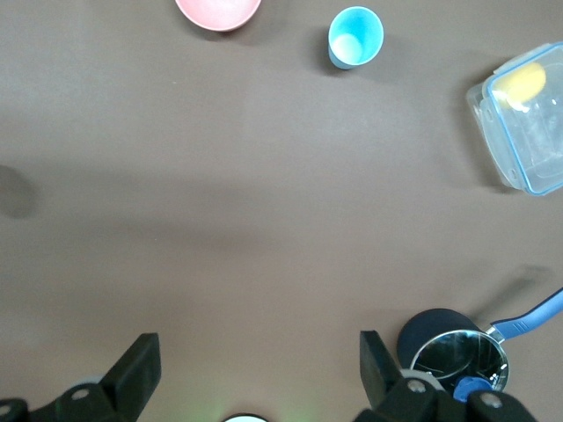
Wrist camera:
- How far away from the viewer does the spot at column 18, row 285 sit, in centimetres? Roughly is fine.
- 64 centimetres
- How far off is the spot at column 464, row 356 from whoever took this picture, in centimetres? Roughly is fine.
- 63 centimetres
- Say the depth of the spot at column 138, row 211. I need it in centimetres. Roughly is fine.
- 61 centimetres
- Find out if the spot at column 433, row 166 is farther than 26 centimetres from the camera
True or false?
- true
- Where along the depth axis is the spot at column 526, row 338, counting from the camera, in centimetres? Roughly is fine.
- 65 centimetres
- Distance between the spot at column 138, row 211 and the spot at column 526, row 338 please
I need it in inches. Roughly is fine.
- 30 inches
